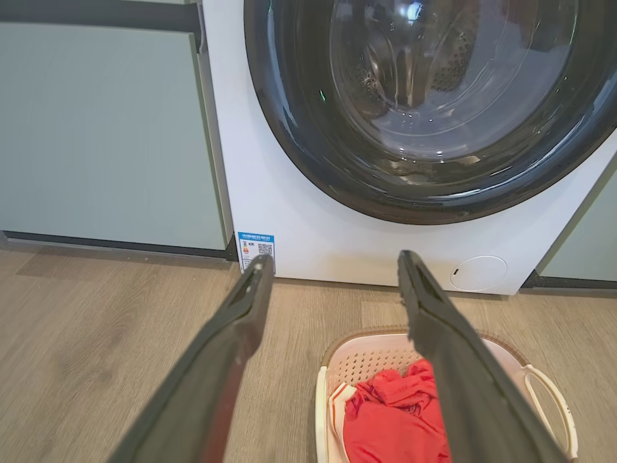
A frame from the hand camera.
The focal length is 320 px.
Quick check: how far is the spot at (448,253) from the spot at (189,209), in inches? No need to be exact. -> around 19 in
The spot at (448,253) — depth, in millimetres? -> around 586 mm
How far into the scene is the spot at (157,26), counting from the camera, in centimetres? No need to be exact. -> around 39 cm
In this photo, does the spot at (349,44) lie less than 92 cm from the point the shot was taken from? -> yes
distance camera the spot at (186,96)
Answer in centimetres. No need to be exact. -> around 45 cm
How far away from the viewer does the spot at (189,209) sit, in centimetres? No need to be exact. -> around 60 cm
